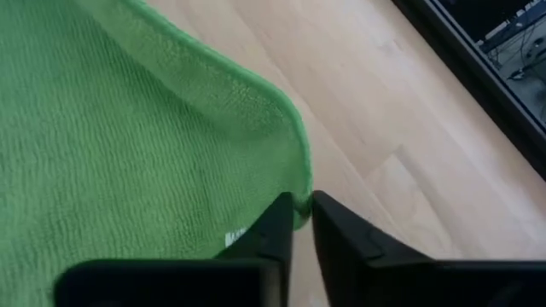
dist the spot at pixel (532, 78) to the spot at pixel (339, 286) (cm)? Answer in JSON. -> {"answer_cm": 302.6}
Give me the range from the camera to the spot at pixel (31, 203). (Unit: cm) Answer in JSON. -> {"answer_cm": 10.3}
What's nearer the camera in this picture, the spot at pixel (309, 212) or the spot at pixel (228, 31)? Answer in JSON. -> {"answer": "spot at pixel (309, 212)"}
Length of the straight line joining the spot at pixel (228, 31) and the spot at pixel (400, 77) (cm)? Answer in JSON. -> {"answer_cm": 13.9}
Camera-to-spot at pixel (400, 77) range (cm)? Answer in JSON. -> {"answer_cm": 21.9}
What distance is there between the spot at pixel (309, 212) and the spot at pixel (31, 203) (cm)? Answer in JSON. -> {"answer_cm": 10.5}
